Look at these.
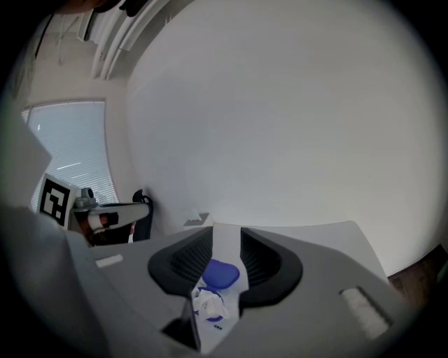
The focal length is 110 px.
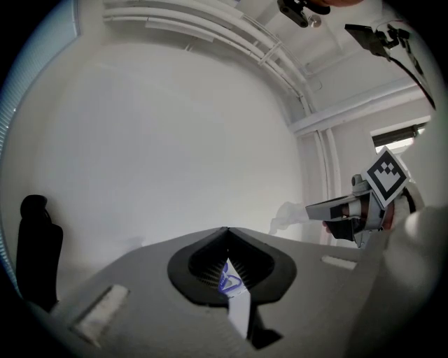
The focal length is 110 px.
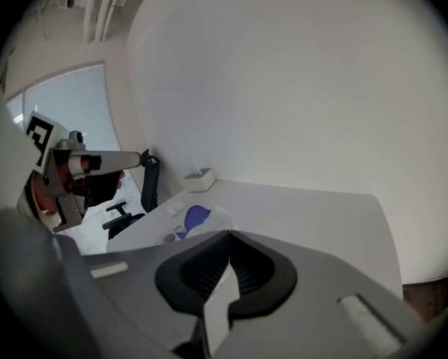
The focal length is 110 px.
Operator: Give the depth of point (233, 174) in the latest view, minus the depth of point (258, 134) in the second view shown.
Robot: -17.5 inches
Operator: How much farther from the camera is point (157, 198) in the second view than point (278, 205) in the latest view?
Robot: 7.0 inches
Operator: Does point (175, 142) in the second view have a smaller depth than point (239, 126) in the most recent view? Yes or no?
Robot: no
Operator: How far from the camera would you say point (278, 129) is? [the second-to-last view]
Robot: 47.1 inches
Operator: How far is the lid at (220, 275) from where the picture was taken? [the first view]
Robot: 8.4 inches
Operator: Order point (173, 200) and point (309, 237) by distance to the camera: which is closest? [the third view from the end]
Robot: point (309, 237)
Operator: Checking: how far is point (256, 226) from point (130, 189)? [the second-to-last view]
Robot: 34.8 inches
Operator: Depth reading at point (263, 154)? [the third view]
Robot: 14.9 inches
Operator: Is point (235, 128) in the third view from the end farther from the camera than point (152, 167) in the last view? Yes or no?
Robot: no
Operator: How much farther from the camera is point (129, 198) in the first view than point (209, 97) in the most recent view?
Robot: 21.0 inches
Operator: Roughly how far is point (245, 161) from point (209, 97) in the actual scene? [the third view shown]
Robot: 11.6 inches
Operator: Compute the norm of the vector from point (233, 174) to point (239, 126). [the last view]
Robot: 8.5 inches
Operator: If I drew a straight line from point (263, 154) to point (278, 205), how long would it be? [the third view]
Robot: 7.1 inches
